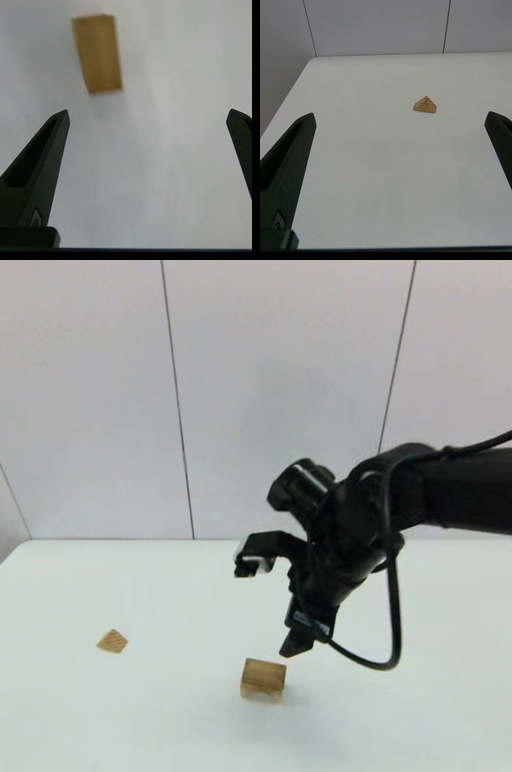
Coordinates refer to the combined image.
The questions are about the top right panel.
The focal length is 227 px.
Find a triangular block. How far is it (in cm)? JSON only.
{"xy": [425, 105], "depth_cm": 48.0}
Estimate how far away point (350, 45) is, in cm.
68.7
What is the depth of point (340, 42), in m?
0.68
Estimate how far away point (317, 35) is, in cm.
66.7
